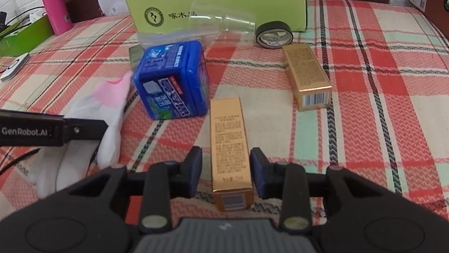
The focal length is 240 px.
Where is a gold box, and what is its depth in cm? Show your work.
Position in the image: (229, 143)
Edge pixels: (211, 156), (248, 151)
Size in pixels = √((248 - 211)² + (156 - 151)²) = 37 px
Physical size ≈ 2.1 cm
Depth = focal length × physical size / size in pixels = 240 × 2.1 / 37 = 13.6 cm
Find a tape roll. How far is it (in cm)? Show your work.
Position in the image: (273, 35)
Edge pixels: (255, 38), (292, 32)
Size in pixels = √((292 - 255)² + (38 - 32)²) = 37 px
Physical size ≈ 4.6 cm
Depth = focal length × physical size / size in pixels = 240 × 4.6 / 37 = 29.8 cm
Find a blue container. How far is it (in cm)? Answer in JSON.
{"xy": [174, 81], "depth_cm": 19.6}
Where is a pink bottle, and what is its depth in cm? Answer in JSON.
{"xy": [52, 3], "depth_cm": 52.0}
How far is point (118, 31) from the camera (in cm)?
43.0
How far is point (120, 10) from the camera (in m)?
0.563
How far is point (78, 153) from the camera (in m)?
0.177
